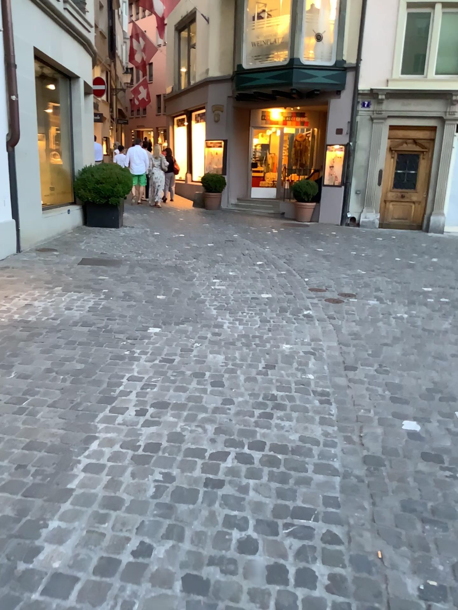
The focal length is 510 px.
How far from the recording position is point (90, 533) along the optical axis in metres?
1.77

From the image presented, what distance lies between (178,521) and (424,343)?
8.95 ft

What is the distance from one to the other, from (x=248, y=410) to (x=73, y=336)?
1603 mm

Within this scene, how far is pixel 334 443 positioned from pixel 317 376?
2.68 ft

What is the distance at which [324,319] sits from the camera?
4.50 meters

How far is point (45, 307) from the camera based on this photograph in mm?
4355

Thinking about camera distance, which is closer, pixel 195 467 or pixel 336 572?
pixel 336 572

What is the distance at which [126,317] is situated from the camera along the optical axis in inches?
167

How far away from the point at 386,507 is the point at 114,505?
1.06 metres

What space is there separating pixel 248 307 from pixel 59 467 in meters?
2.81

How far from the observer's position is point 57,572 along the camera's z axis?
160 cm

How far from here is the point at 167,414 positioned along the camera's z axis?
2637 millimetres

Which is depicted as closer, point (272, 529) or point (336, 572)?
point (336, 572)

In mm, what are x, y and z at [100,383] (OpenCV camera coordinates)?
(-745, 498, 2945)

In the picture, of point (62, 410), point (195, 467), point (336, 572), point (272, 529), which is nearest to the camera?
point (336, 572)

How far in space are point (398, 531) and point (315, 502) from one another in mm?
320

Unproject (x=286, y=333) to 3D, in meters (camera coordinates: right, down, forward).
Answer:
(0.47, 0.28, 4.05)

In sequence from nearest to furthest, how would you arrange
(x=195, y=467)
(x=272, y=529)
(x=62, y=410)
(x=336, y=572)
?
(x=336, y=572), (x=272, y=529), (x=195, y=467), (x=62, y=410)

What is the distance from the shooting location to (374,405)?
2.86 meters

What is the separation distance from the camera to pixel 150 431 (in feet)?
8.09

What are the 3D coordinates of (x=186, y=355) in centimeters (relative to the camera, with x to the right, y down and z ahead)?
(-29, 39, 346)

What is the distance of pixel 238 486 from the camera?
6.82 ft

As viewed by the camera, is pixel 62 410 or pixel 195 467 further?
pixel 62 410
